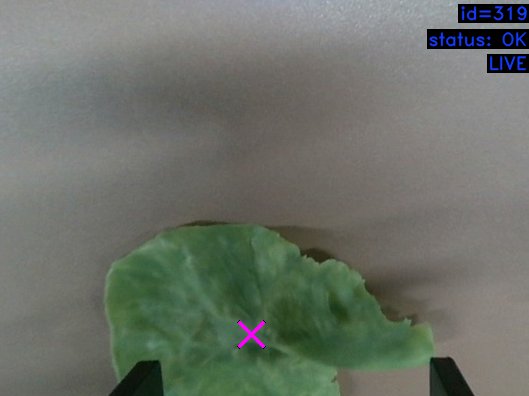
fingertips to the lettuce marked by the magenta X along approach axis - 4 centimetres
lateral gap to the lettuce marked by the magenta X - Left: 2 centimetres
